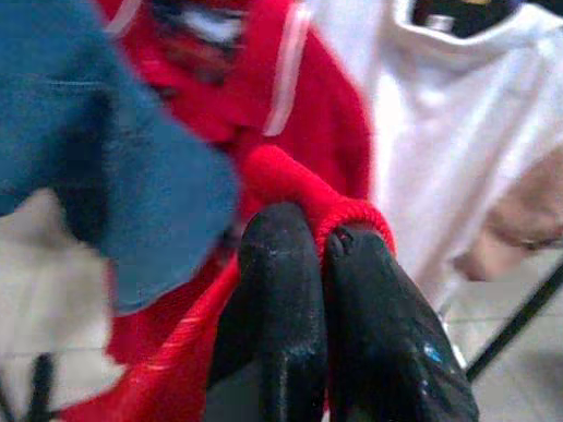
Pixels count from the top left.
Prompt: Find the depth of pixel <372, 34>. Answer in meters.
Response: 0.423 meters.

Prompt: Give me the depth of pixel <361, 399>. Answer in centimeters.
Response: Roughly 6.2 centimeters.

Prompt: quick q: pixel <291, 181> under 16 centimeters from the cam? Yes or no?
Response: yes

